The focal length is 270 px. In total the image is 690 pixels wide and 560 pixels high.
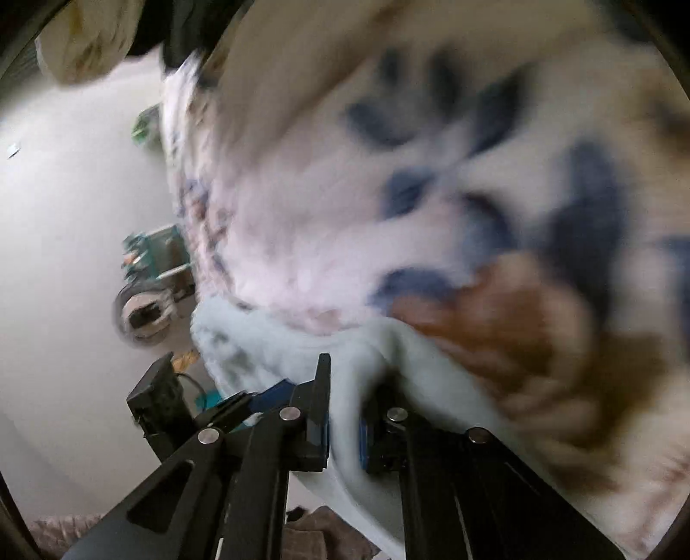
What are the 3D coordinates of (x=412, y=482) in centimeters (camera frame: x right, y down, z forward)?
(1.6, 4.5, 4.8)

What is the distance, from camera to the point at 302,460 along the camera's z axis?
0.206 ft

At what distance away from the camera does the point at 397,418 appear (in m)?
0.074

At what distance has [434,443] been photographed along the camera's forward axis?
0.061 meters

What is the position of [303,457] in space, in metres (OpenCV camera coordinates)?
(-0.012, 0.047, 0.062)

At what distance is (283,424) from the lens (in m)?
0.069

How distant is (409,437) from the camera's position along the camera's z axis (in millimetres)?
65

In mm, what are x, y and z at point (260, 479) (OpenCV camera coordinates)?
(-20, 45, 48)

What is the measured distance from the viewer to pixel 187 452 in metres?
0.054

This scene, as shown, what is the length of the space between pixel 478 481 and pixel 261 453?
5.7cm

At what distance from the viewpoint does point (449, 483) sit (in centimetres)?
4.5

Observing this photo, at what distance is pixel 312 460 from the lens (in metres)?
0.063

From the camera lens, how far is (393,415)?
7.5 centimetres
